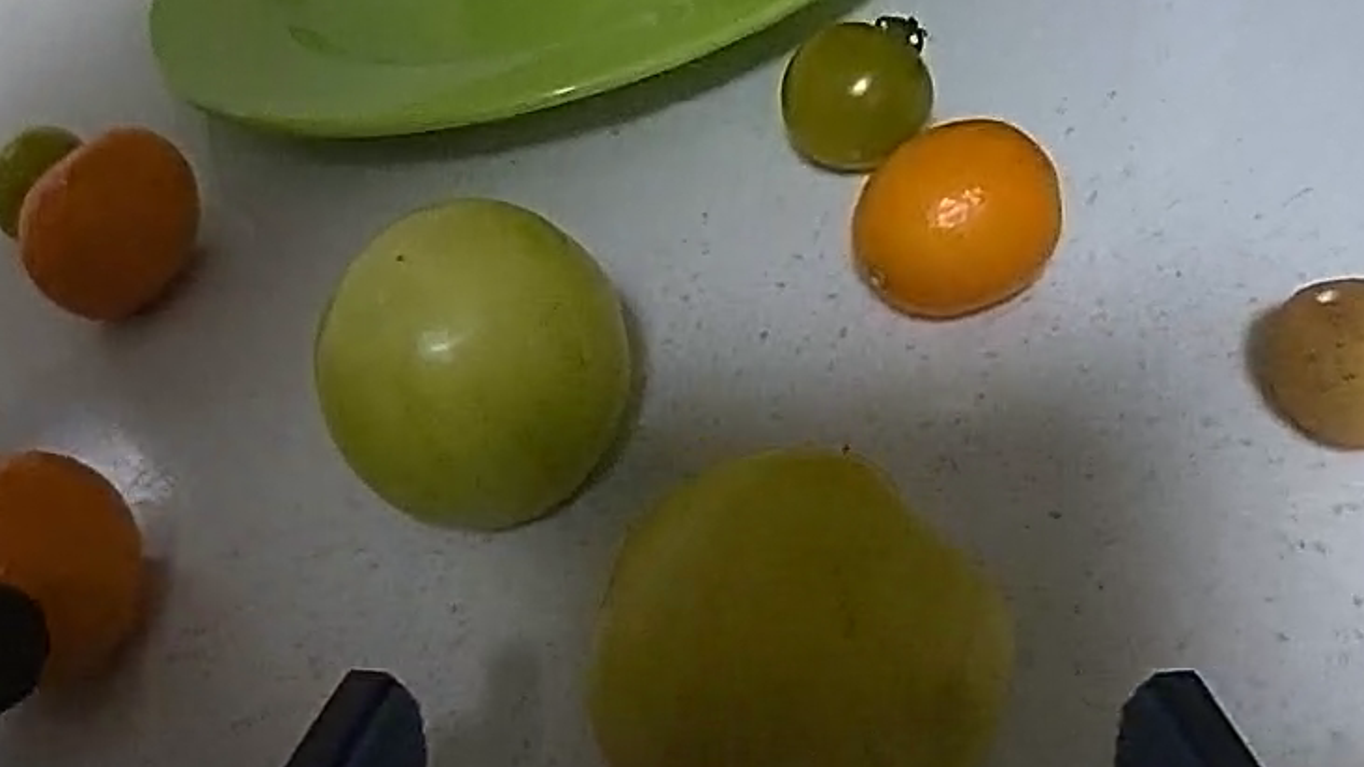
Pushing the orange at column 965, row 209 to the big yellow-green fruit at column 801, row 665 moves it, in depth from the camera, closer
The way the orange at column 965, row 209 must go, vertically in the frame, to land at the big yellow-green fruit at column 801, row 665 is down.
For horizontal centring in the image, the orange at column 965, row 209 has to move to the left.
